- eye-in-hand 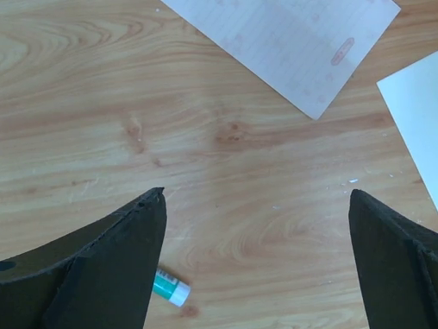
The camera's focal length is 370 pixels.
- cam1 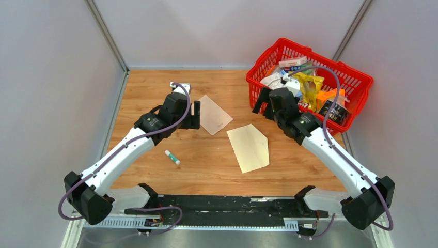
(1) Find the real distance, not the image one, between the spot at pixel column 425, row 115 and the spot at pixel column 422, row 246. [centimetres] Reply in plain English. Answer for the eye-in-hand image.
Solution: Roughly 30.9 centimeters in a straight line.
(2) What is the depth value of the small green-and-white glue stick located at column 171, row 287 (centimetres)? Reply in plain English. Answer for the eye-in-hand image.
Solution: It's roughly 33.9 centimeters from the lens.
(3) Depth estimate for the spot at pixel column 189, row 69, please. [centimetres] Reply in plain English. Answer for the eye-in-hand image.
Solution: Around 34.7 centimeters.
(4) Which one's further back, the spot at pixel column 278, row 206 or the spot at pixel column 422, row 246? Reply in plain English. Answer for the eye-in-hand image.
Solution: The spot at pixel column 278, row 206 is farther.
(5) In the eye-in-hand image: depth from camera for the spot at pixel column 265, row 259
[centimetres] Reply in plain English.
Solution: Around 35.5 centimeters.
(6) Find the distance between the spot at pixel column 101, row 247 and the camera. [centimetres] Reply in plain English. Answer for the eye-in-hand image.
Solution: It's roughly 9.2 centimeters from the lens.
